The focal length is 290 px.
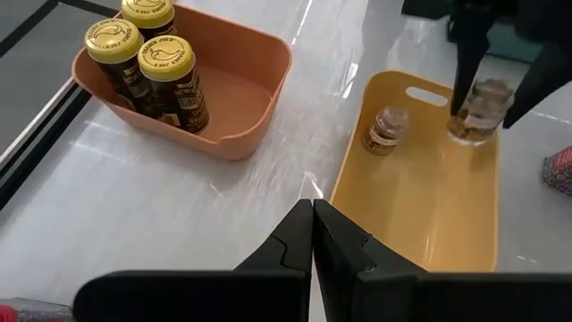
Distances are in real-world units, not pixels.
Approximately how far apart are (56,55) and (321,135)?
1704 millimetres

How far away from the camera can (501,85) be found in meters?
0.249

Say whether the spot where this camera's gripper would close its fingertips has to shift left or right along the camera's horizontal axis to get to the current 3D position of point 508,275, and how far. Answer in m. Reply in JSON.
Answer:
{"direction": "right", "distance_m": 0.017}

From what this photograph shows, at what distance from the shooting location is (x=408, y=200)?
338mm

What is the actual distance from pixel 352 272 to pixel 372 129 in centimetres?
29.2

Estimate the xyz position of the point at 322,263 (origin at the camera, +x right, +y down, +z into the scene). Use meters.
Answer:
(0.010, 0.030, 0.086)

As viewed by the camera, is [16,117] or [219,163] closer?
[219,163]

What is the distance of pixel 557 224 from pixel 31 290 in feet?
1.869

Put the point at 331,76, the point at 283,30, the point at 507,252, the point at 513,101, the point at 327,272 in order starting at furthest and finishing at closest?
the point at 283,30
the point at 331,76
the point at 507,252
the point at 513,101
the point at 327,272

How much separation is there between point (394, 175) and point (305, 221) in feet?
0.967

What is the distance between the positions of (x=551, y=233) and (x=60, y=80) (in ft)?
6.002

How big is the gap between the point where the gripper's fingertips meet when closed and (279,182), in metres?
0.228

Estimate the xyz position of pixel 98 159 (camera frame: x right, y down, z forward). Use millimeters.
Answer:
(-217, -5, 329)

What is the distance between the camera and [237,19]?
1.486 ft

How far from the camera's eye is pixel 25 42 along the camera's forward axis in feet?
4.832

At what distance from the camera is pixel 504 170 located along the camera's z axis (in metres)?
0.372

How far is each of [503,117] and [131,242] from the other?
0.372 metres

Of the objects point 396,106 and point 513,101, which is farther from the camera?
point 396,106

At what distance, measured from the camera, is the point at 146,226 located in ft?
0.989

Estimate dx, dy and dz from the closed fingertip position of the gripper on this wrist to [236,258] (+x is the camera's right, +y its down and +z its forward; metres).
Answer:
(-0.063, 0.077, 0.187)

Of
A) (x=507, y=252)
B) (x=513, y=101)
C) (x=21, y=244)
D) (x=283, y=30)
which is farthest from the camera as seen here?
(x=283, y=30)

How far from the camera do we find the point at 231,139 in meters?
0.272

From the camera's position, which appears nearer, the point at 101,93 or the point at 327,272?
the point at 327,272

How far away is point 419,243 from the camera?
315 mm

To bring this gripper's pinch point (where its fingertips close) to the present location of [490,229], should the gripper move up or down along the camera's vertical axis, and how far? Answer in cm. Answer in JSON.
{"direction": "down", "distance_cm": 3.8}

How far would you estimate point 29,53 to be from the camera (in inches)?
56.92

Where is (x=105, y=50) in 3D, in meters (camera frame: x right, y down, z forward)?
(-0.164, -0.102, 0.258)
